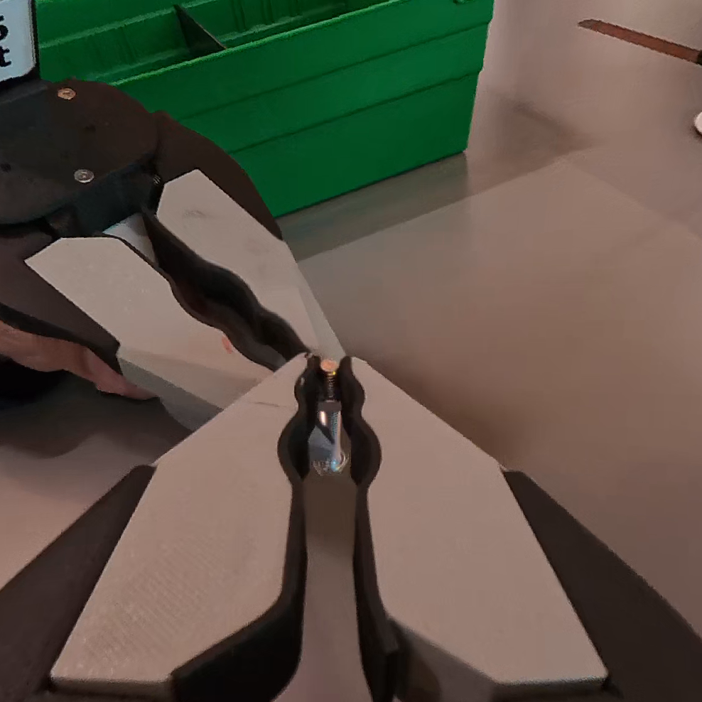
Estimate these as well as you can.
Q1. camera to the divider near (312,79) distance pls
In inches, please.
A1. 12.8 in.

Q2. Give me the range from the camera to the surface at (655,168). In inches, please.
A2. 14.8 in.

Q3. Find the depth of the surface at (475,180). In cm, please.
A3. 38.8 cm.

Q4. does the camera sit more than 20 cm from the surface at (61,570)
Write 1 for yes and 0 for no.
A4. 0

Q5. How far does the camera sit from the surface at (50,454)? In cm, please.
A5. 25.3 cm.

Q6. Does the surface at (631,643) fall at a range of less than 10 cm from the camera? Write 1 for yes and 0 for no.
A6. 1

